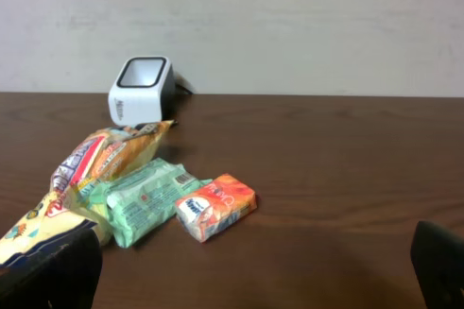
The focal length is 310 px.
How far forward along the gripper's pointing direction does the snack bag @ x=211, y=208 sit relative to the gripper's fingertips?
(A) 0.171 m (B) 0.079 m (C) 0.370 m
(A) 0.171 m
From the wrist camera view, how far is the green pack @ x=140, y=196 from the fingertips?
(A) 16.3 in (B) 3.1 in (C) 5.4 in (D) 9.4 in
(D) 9.4 in
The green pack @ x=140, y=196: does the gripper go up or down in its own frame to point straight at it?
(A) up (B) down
(B) down
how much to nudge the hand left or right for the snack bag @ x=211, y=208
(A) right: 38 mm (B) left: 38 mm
(B) left: 38 mm
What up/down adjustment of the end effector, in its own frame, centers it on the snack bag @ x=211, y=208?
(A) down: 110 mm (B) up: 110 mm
(A) down: 110 mm
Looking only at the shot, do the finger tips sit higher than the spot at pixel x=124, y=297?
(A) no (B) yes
(B) yes
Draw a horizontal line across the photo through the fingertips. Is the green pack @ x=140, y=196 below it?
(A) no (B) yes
(A) no
